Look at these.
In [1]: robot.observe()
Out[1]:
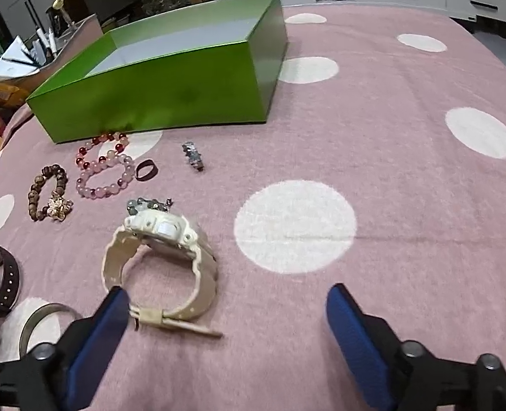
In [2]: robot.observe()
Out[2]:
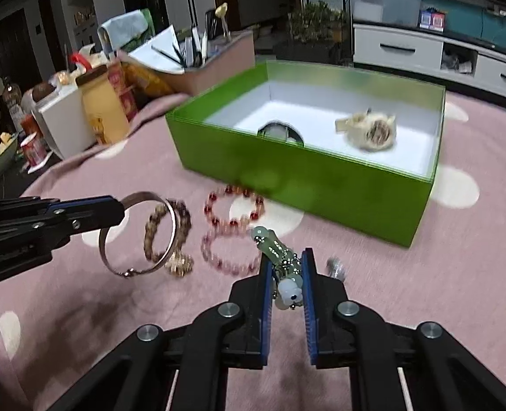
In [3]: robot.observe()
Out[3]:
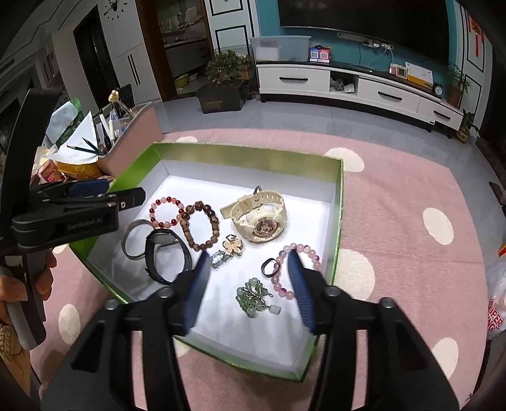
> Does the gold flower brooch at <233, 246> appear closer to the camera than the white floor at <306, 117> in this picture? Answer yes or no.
yes
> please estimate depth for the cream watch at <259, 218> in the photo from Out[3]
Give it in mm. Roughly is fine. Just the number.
194
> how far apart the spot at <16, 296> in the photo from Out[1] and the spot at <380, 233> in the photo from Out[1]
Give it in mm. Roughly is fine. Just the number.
265
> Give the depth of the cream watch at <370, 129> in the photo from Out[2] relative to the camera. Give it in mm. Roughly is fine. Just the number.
276
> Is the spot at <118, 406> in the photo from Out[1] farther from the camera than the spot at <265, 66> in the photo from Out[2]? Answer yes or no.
no
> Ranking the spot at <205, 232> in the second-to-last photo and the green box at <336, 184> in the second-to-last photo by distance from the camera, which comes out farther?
spot at <205, 232> in the second-to-last photo
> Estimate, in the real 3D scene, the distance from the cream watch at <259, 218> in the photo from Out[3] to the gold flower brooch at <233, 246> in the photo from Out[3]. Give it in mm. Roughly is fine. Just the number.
44
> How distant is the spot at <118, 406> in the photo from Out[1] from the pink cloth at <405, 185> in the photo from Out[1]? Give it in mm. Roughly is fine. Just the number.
214
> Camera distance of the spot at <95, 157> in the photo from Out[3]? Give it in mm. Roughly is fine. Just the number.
310
